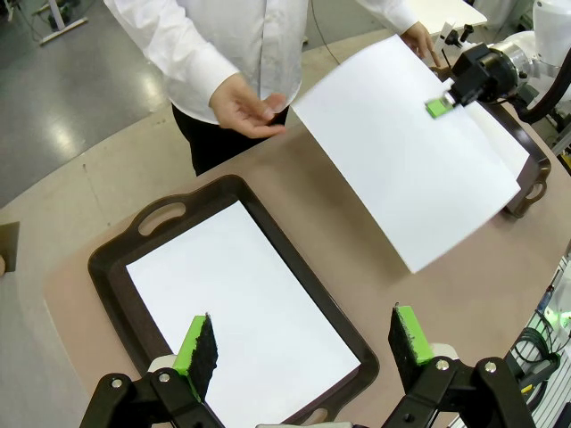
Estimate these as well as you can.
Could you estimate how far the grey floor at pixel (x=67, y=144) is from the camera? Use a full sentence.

Looking through the camera, the grey floor at pixel (x=67, y=144) is about 1.53 metres away.

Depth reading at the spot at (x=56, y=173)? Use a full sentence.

The picture puts the spot at (x=56, y=173) at a depth of 1.45 metres.

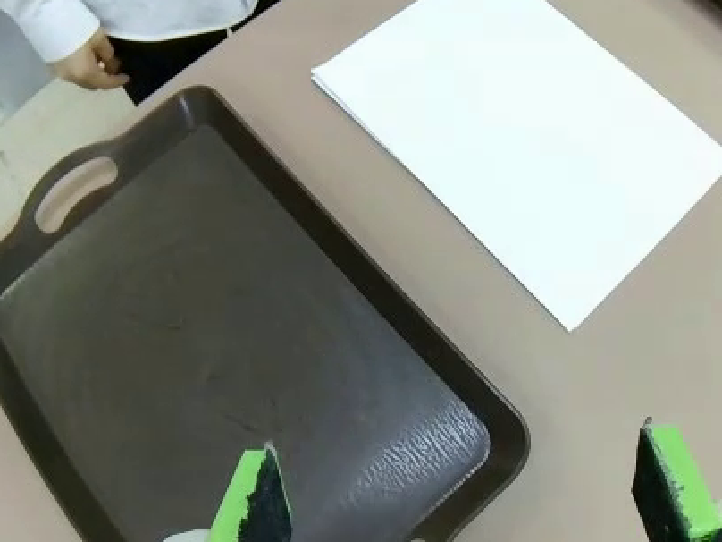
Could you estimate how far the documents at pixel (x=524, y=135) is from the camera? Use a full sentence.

Looking through the camera, the documents at pixel (x=524, y=135) are about 0.50 metres away.

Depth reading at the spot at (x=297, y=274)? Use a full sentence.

The picture puts the spot at (x=297, y=274) at a depth of 0.47 metres.

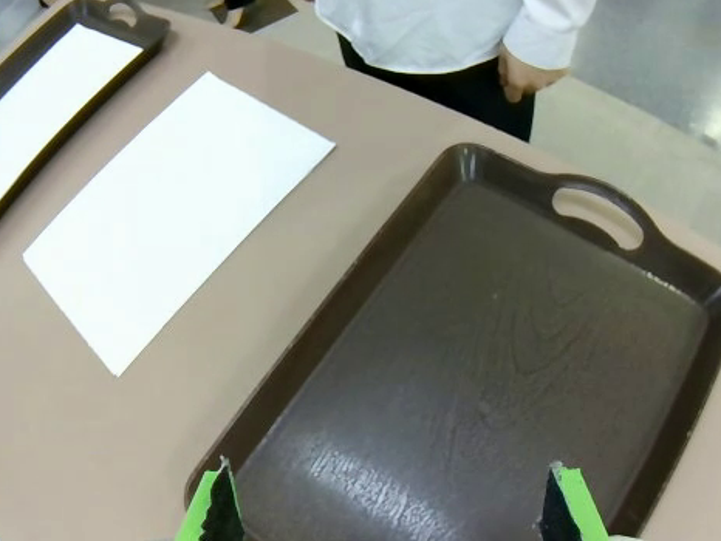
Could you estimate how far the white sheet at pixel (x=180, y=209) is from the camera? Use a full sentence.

Looking through the camera, the white sheet at pixel (x=180, y=209) is about 0.53 metres away.

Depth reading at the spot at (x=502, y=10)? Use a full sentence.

The picture puts the spot at (x=502, y=10) at a depth of 0.62 metres.

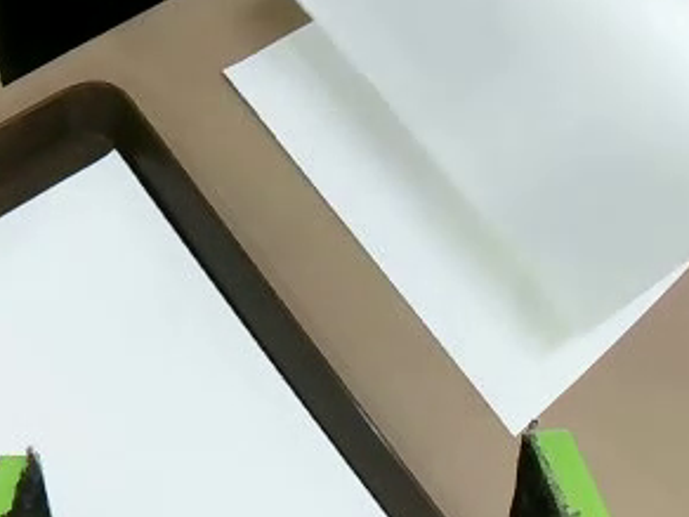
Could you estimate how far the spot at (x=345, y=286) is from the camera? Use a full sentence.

Looking through the camera, the spot at (x=345, y=286) is about 0.51 metres away.

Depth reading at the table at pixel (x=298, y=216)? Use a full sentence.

The picture puts the table at pixel (x=298, y=216) at a depth of 0.52 metres.

